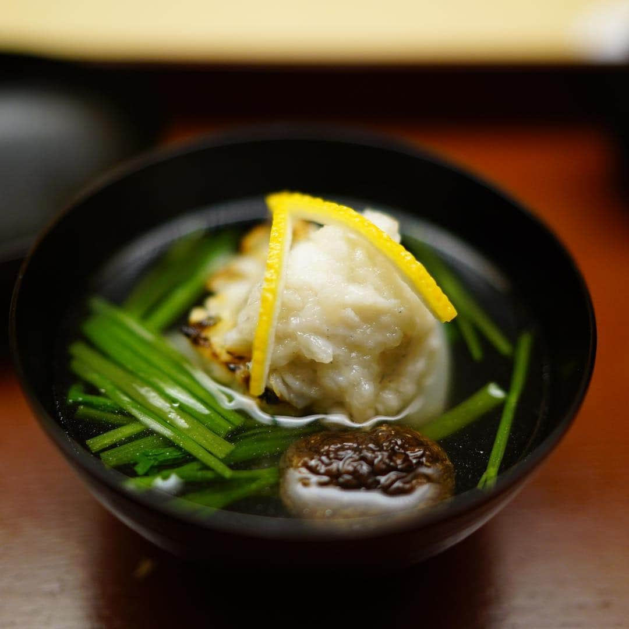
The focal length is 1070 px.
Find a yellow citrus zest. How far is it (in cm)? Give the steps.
Location: (279, 256)
Edge pixels: (262, 288), (402, 246)
Apparent size = sqrt((402 - 262)^2 + (288 - 246)^2) = 146 px
True size: about 3.0 cm
Depth = focal length * true size / apparent size = 1070 * 3.0 / 146 = 22.0 cm
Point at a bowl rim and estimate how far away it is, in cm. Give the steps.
Location: (282, 523)
Edge pixels: (17, 276), (572, 421)
Apparent size = sqrt((572 - 17)^2 + (421 - 276)^2) = 574 px
True size: about 11.2 cm
Depth = focal length * true size / apparent size = 1070 * 11.2 / 574 = 20.9 cm
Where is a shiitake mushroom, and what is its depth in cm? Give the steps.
Location: (364, 473)
Edge pixels: (281, 479), (453, 468)
Apparent size = sqrt((453 - 281)^2 + (479 - 468)^2) = 172 px
True size: about 3.5 cm
Depth = focal length * true size / apparent size = 1070 * 3.5 / 172 = 21.8 cm
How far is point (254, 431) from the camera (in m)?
0.231
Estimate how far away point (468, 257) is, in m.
0.283
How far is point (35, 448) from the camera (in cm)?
25.2
